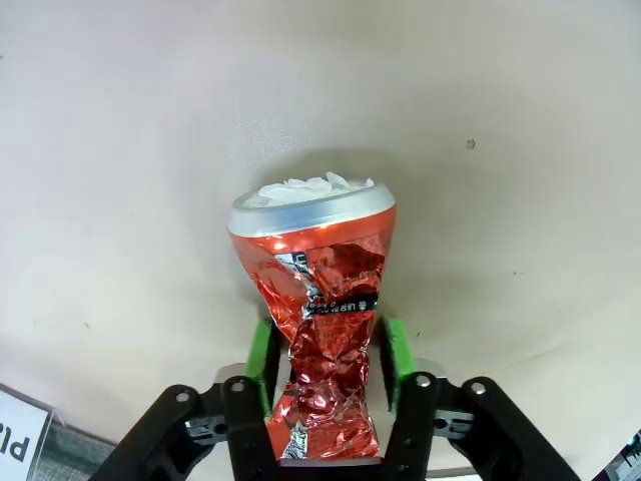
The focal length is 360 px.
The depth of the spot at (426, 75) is 112mm.
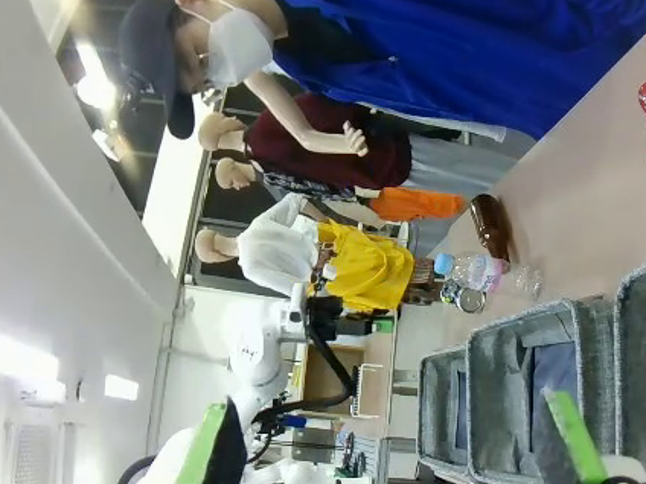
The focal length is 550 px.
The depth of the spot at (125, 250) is 4143mm.
